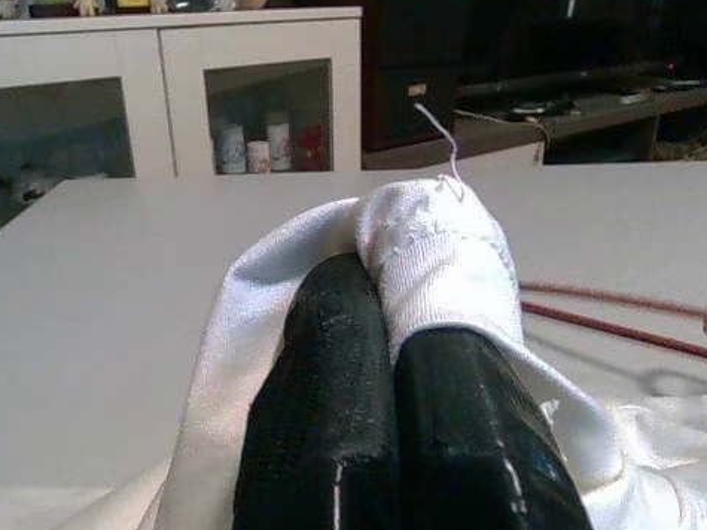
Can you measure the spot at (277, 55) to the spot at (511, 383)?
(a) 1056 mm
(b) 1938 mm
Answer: (a) 1056 mm
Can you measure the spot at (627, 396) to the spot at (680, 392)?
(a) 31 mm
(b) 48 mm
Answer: (a) 31 mm
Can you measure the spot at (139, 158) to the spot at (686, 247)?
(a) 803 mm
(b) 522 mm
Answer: (a) 803 mm
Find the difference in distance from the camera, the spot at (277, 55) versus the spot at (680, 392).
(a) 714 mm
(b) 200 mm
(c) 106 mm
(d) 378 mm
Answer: (a) 714 mm
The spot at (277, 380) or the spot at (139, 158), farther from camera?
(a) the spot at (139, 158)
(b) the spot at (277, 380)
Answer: (a) the spot at (139, 158)
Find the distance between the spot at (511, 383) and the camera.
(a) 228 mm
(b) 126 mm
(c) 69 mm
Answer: (c) 69 mm
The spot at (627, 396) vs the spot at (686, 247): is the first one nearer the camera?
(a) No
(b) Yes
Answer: (b) Yes
